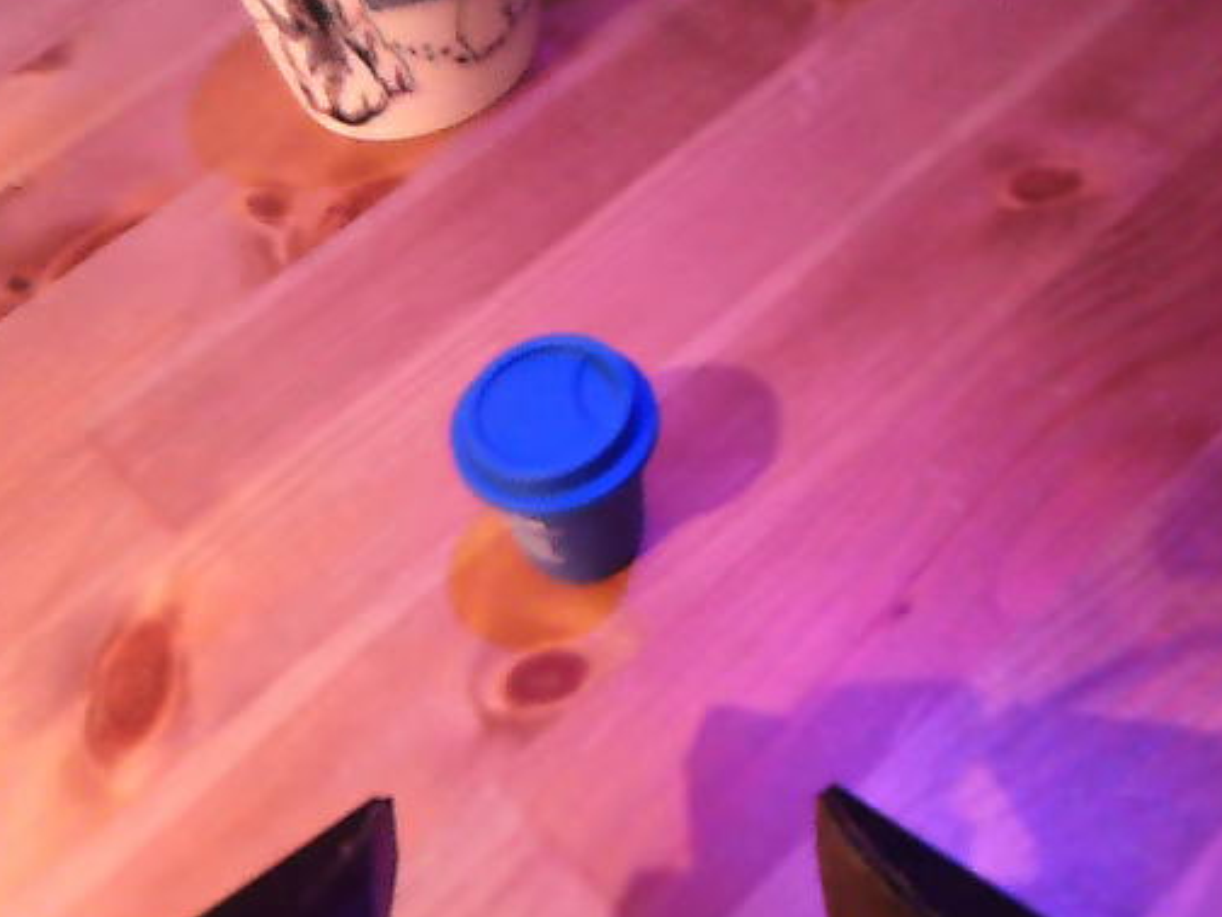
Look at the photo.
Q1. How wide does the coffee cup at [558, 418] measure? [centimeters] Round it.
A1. 3

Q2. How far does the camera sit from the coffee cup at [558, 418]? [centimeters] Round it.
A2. 18

